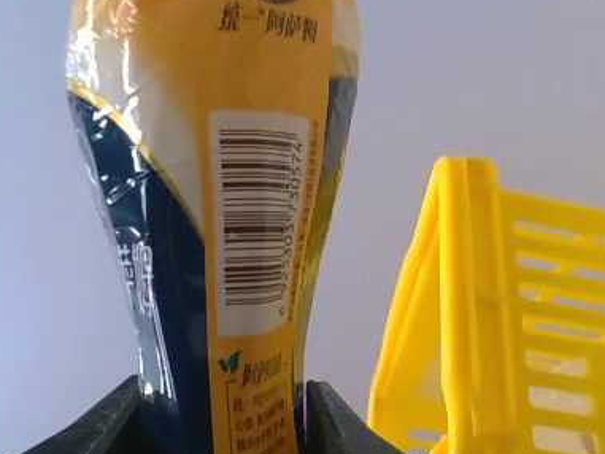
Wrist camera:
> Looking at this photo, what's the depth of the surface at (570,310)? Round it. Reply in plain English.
In camera coordinates, the surface at (570,310) has a depth of 25 cm.
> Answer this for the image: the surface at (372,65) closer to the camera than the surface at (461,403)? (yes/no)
no
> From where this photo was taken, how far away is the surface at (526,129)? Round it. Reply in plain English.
The camera is separated from the surface at (526,129) by 58 cm.
